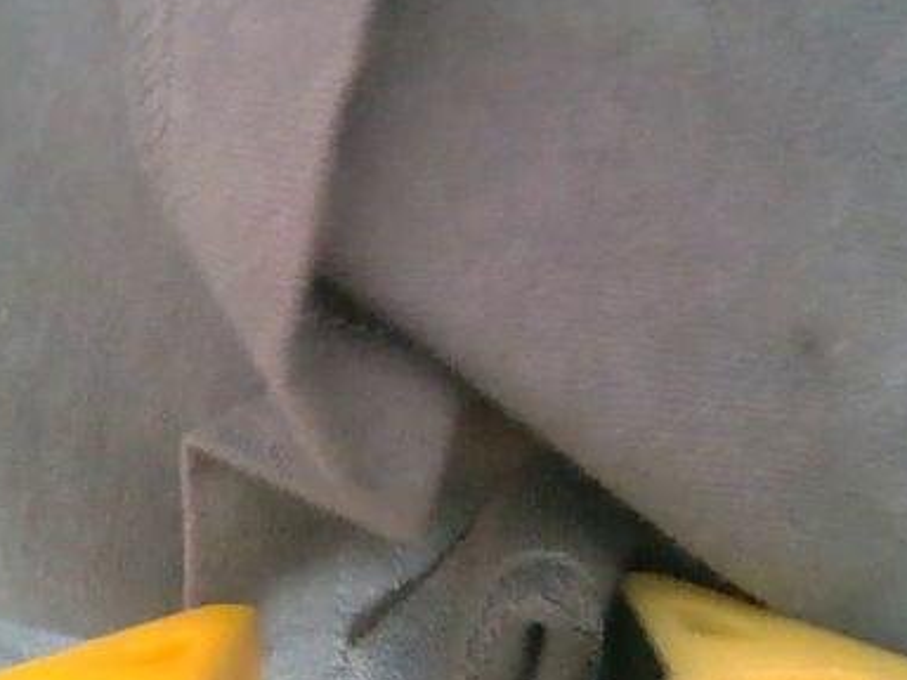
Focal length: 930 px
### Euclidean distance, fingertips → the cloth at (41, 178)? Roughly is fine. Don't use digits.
Six centimetres

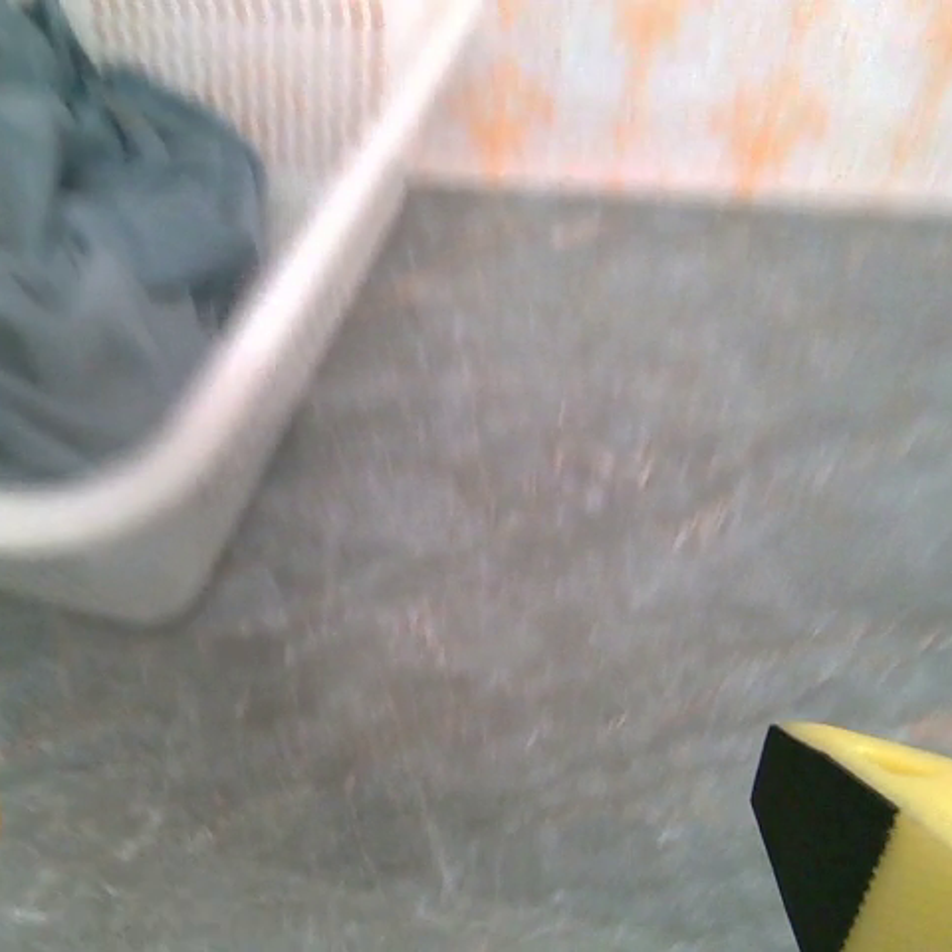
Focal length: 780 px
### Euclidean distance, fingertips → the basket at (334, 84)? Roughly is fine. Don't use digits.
Thirty-seven centimetres

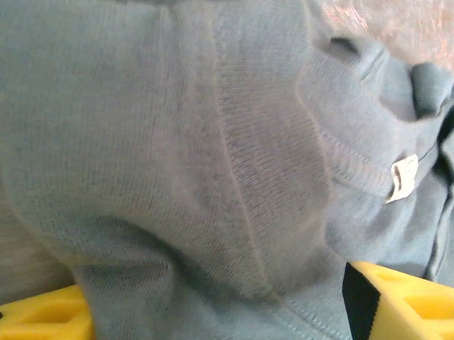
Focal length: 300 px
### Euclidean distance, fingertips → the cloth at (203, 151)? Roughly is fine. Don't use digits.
Four centimetres

